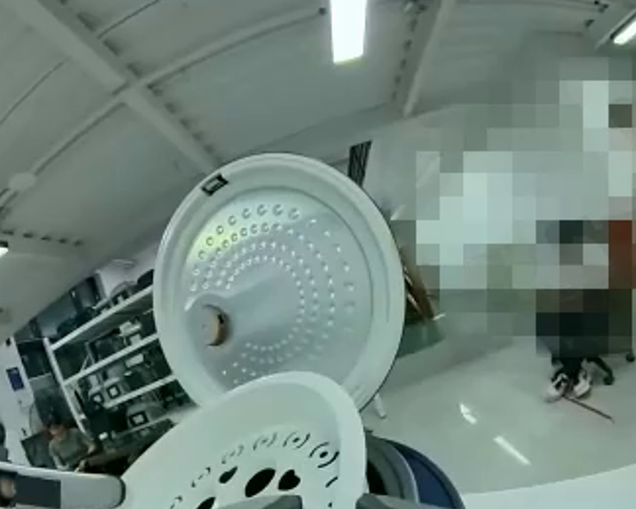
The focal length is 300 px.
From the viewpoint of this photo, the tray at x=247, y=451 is 17 cm away.
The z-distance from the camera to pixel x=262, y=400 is 17 cm.
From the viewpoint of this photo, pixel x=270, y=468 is 15 cm away.
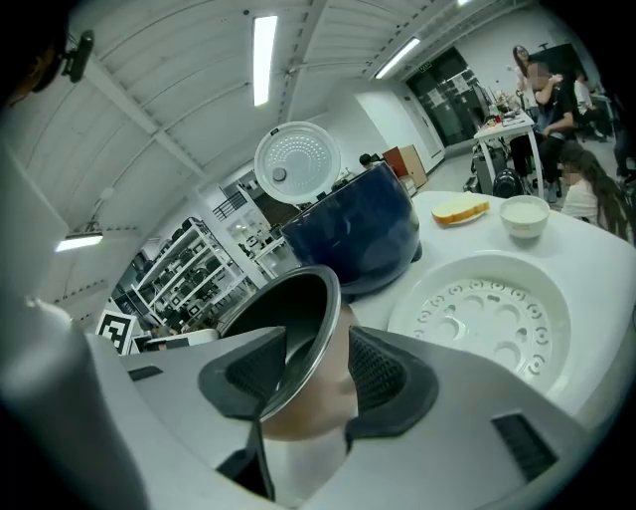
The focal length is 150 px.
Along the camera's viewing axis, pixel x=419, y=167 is 261 cm out.
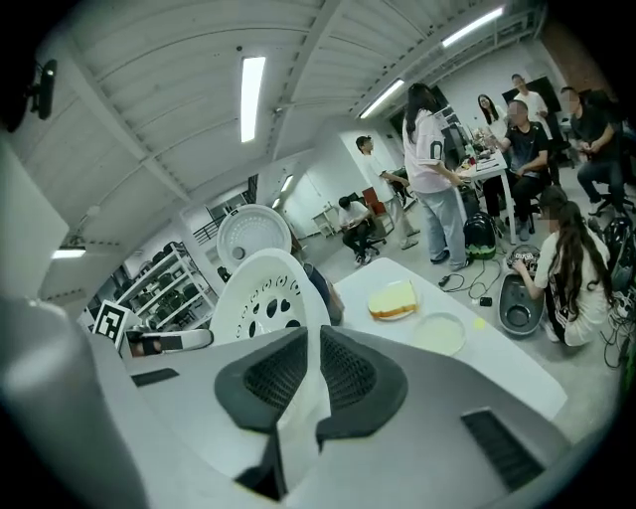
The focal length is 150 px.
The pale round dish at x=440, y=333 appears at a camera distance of 21 cm.
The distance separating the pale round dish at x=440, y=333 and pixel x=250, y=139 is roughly 253 cm.
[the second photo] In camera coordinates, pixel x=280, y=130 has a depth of 39 cm.
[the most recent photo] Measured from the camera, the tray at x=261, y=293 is 20 cm away.
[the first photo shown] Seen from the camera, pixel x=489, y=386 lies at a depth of 198 cm.
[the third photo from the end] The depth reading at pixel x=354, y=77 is 266 cm.
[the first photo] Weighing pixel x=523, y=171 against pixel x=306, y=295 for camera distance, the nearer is pixel x=306, y=295.
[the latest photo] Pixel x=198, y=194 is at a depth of 250 cm.
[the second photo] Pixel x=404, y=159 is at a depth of 244 cm.
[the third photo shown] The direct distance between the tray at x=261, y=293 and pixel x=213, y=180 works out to 354 cm.
